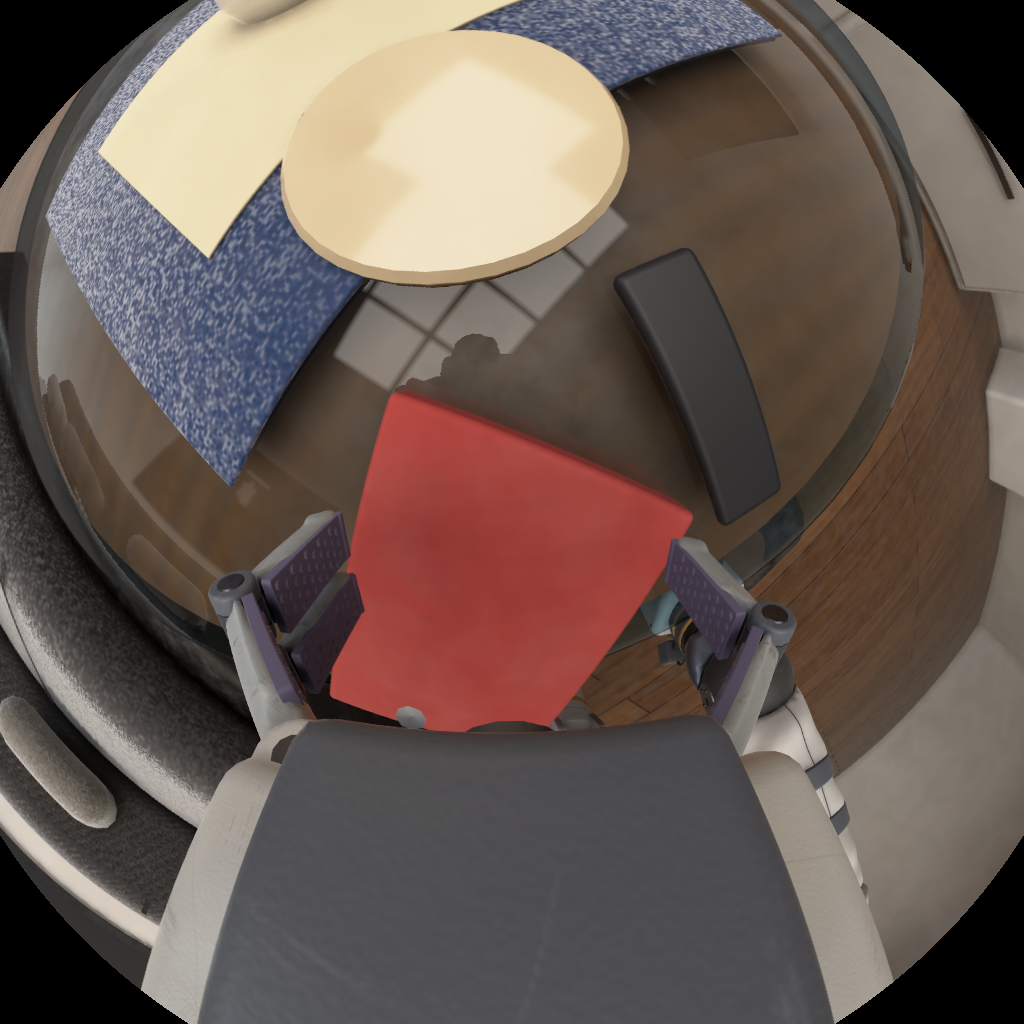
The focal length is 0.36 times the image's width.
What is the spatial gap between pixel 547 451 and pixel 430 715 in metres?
0.197

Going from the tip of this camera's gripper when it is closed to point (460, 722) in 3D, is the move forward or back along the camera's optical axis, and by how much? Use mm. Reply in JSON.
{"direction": "forward", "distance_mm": 97}

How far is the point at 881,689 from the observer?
1.195 metres

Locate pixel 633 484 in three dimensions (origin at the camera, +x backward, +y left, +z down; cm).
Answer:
(-16.8, -5.8, -1.3)

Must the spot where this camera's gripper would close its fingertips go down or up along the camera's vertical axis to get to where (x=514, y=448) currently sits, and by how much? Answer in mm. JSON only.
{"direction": "up", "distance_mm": 46}

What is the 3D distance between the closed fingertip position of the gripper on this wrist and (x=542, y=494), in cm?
4.5

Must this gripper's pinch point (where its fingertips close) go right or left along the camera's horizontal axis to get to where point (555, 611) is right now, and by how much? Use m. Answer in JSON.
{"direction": "right", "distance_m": 0.024}

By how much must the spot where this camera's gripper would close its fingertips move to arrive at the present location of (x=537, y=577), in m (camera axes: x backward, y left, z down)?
(-0.050, -0.013, 0.014)

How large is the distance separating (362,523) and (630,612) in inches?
5.92

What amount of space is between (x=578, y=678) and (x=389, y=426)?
0.182m

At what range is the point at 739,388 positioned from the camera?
0.507 feet

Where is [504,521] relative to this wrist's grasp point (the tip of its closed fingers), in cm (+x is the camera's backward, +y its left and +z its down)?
(-3.8, 0.3, -1.5)

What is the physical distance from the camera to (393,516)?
0.548ft

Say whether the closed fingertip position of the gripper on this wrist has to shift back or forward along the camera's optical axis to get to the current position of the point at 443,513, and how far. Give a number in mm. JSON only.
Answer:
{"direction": "forward", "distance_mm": 36}

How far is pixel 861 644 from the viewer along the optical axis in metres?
0.966

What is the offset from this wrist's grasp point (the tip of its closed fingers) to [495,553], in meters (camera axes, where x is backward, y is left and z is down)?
(-0.044, 0.007, 0.001)

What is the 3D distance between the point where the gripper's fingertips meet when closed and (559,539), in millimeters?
48

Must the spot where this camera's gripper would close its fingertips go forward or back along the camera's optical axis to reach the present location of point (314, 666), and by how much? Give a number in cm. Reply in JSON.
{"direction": "back", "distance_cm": 3.7}

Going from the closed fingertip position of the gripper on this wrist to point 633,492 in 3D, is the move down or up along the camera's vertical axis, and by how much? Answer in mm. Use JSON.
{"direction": "up", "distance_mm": 28}

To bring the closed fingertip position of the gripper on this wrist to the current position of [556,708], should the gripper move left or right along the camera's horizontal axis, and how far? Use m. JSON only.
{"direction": "right", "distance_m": 0.031}
